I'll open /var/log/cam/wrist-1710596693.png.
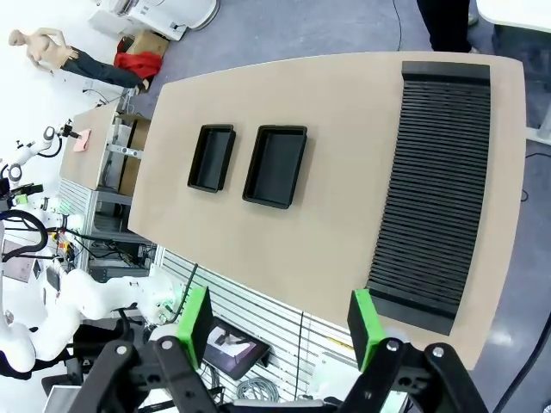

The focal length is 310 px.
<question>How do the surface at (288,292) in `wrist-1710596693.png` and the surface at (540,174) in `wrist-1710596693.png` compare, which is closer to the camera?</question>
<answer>the surface at (288,292) in `wrist-1710596693.png`</answer>
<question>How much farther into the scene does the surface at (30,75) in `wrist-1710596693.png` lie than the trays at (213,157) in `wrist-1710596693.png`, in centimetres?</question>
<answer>about 136.7 centimetres</answer>
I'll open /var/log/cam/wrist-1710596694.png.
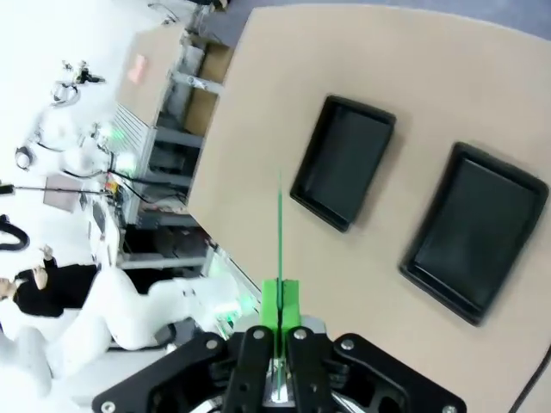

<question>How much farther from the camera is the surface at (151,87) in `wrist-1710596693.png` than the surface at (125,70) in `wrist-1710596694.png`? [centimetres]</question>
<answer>85.2 centimetres</answer>
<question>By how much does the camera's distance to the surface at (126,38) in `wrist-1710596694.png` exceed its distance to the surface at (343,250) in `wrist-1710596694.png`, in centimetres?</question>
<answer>about 193.3 centimetres</answer>
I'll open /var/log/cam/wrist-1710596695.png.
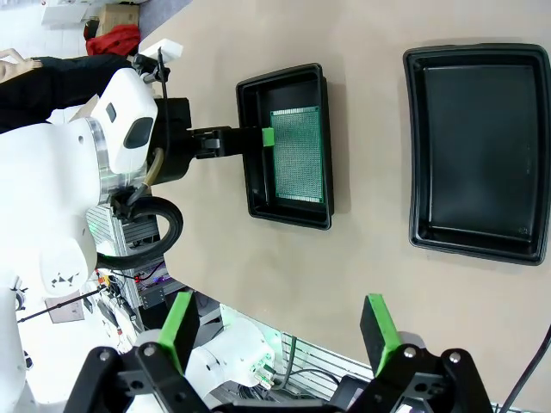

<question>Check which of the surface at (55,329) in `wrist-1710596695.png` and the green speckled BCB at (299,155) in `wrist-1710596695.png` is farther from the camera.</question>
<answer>the surface at (55,329) in `wrist-1710596695.png`</answer>
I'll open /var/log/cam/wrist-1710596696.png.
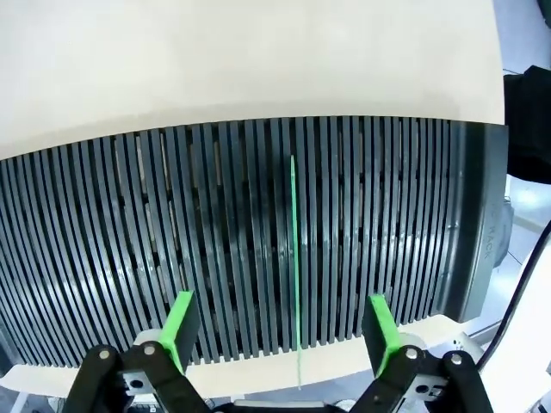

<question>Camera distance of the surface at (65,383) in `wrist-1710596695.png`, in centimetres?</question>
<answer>about 224.2 centimetres</answer>
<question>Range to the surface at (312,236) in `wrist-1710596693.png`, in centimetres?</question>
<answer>about 65.2 centimetres</answer>
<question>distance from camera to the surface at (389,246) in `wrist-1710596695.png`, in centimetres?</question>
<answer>about 33.5 centimetres</answer>
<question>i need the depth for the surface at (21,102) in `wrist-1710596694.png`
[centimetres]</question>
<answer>about 200.3 centimetres</answer>
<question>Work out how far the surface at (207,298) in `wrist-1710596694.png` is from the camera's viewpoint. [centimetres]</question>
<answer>about 81.7 centimetres</answer>
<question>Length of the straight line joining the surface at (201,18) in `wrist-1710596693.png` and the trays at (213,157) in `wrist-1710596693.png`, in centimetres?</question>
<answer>about 233.2 centimetres</answer>
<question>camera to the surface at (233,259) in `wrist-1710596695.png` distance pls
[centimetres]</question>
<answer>about 54.3 centimetres</answer>
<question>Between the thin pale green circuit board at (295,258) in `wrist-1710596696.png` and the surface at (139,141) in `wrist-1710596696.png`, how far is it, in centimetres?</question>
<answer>about 12.7 centimetres</answer>
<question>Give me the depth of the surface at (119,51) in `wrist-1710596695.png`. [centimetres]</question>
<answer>about 215.9 centimetres</answer>
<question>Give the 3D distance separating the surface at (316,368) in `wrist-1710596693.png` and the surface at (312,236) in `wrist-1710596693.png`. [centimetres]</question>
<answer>about 37.0 centimetres</answer>
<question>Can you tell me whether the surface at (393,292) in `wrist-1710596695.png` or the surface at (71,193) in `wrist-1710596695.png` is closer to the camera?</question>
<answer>the surface at (71,193) in `wrist-1710596695.png`</answer>
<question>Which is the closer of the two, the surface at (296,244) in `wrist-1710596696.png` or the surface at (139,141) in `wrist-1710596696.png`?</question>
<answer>the surface at (139,141) in `wrist-1710596696.png`</answer>
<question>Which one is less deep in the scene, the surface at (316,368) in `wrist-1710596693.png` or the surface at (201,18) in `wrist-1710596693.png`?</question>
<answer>the surface at (316,368) in `wrist-1710596693.png`</answer>
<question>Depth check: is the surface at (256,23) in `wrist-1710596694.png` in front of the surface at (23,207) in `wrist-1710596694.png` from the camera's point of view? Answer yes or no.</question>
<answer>yes</answer>
